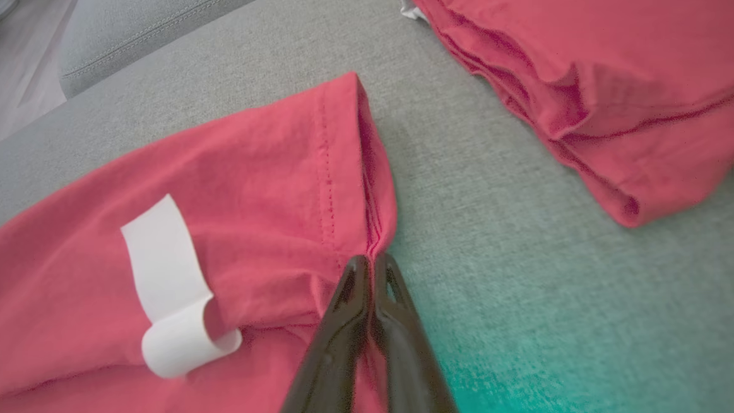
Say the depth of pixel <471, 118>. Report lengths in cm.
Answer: 12.7 cm
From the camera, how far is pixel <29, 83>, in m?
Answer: 1.371 m
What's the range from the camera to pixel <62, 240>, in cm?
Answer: 13.1 cm
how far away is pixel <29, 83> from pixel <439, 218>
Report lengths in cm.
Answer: 207.5 cm
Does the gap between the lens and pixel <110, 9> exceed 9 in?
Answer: yes
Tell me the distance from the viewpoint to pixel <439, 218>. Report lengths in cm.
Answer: 11.0 cm
